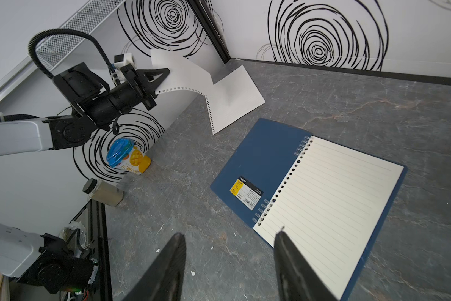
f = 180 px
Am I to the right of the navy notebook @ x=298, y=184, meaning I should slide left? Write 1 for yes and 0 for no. 0
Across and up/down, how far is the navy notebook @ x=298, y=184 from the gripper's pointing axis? You'd move 12.4 cm to the right and 13.9 cm down.
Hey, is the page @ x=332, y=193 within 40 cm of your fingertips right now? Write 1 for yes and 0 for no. 1
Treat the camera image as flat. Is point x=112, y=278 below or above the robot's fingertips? Point x=112, y=278 appears below the robot's fingertips in the camera image.
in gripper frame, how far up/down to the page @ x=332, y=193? The up/down offset of the page @ x=332, y=193 from the tool axis, in the end effector's frame, is 12.6 cm down.
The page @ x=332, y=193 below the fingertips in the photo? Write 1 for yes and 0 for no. 0.
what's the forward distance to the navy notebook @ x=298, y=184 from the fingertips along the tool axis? Looks like 20.3 cm.
